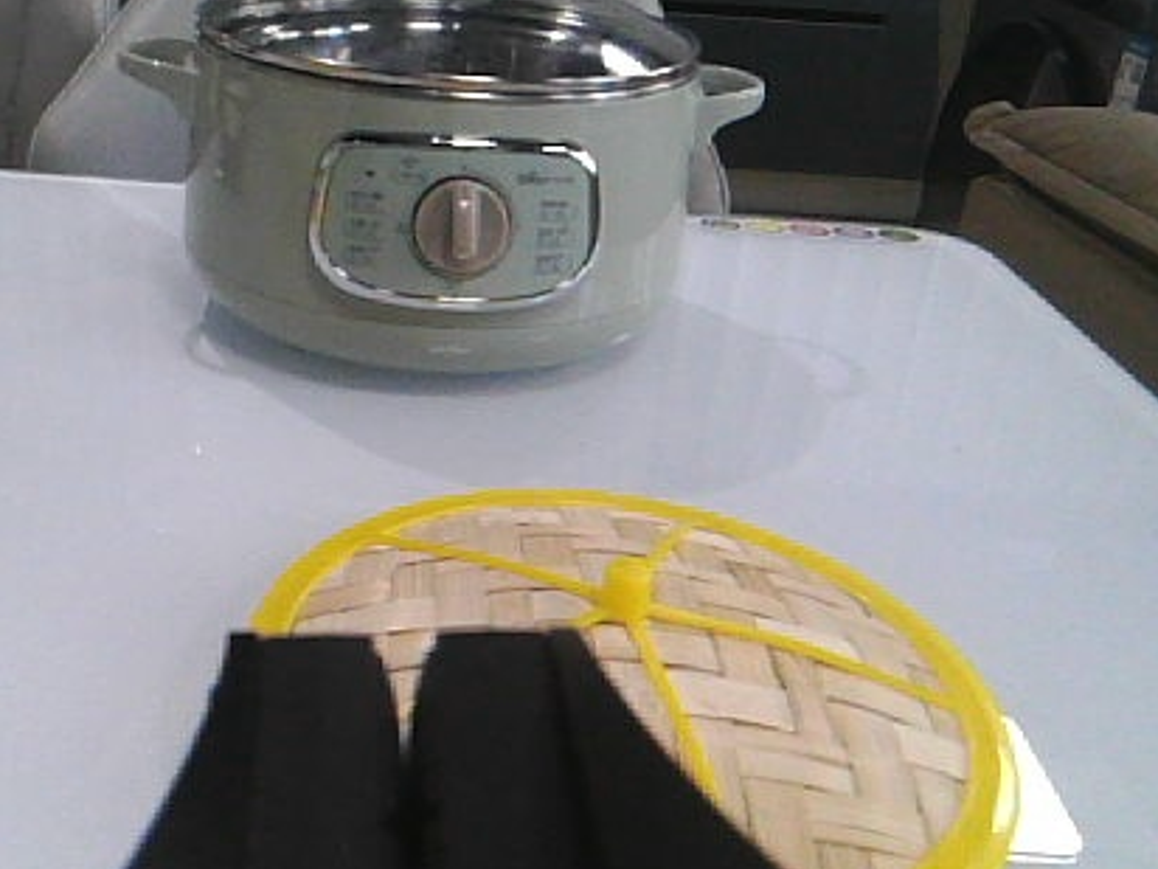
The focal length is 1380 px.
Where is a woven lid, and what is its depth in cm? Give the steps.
Location: (833, 724)
Edges: (369, 523), (1010, 826)
Span in pixels = √((1010 − 369)² + (826 − 523)²) = 709 px
True span ≈ 20.8 cm
Distance from the camera = focal length × true span / span in pixels = 1380 × 20.8 / 709 = 40.5 cm
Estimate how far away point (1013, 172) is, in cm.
157.8
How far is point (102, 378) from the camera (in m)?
0.610
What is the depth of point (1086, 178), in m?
1.449
